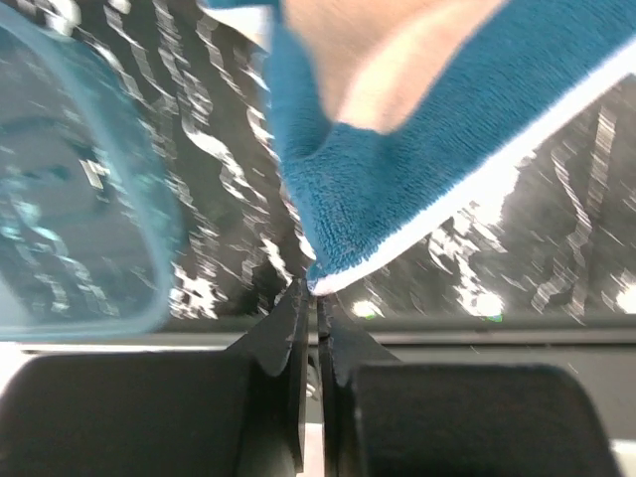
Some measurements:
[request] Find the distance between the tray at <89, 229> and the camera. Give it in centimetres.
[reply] It's roughly 37.4 cm from the lens.
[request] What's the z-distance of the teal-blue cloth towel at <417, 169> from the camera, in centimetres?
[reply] 14.7 cm.
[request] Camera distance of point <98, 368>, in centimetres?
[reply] Looks like 3.4 cm.
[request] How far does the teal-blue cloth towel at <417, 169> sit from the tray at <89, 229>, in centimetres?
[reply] Approximately 34.6 cm.
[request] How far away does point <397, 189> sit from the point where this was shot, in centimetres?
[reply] Depth: 14.8 cm.
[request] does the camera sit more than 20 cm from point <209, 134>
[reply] Yes
